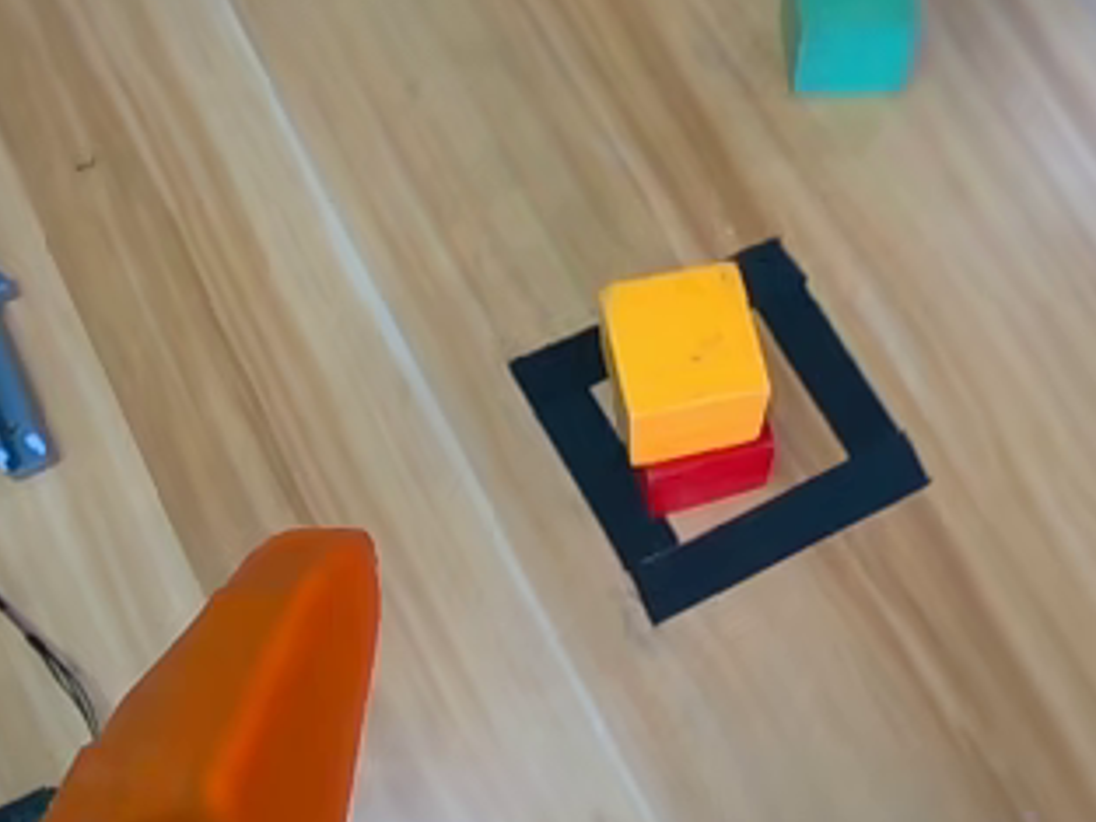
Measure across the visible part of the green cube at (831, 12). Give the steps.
True size ≈ 4.6 cm
Endpoints: (782, 12), (919, 12)
Apparent size = 919 - 782 = 137 px
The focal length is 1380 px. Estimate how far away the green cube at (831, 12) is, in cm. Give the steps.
Depth = focal length · true size / apparent size = 1380 · 4.6 / 137 = 46.3 cm
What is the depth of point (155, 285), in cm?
46.1
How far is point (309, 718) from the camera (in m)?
0.115
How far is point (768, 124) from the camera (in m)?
0.491
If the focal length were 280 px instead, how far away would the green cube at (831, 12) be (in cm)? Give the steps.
Depth = focal length · true size / apparent size = 280 · 4.6 / 137 = 9.4 cm
